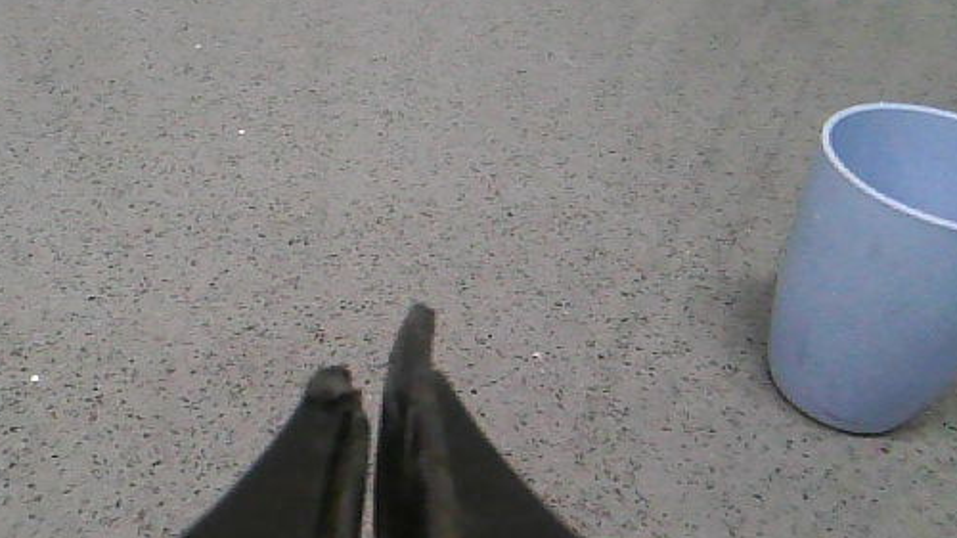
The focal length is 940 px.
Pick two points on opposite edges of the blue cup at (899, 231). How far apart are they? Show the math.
Actual size ~ 12.0 cm
Opposite edges: (866, 432), (920, 107)
Size in pixels = sqrt((920 - 866)**2 + (432 - 107)**2) = 329 px
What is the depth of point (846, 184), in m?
0.303
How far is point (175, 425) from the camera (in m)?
0.340
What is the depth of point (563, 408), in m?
0.357
